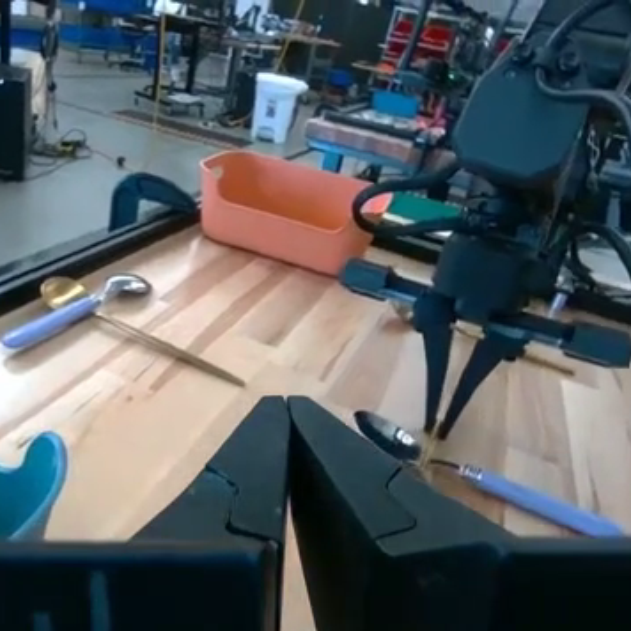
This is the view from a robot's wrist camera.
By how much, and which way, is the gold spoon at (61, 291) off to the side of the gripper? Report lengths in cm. It comes to 14.8 cm left.
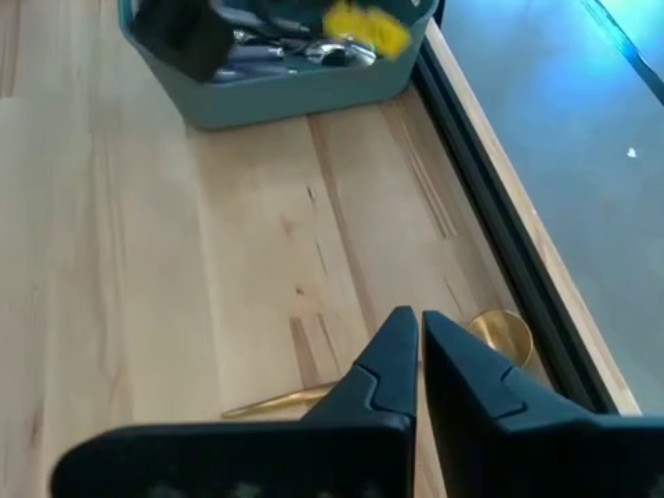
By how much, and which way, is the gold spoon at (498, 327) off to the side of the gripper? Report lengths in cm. It comes to 5.6 cm right.
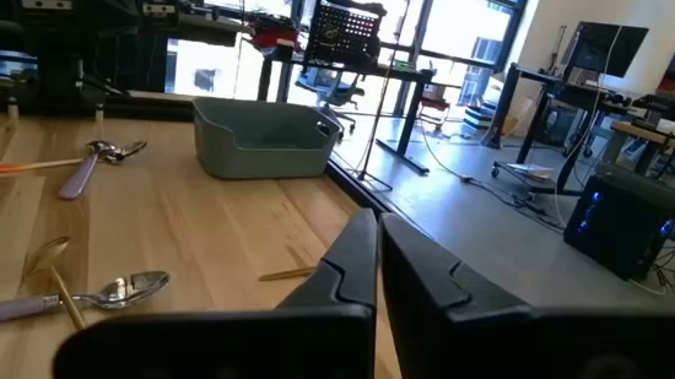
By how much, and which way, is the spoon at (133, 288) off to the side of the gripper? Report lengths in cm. It comes to 18.0 cm left.
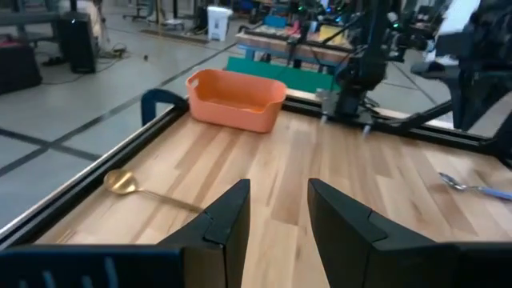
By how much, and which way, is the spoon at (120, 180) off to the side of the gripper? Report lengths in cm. It comes to 19.9 cm left.
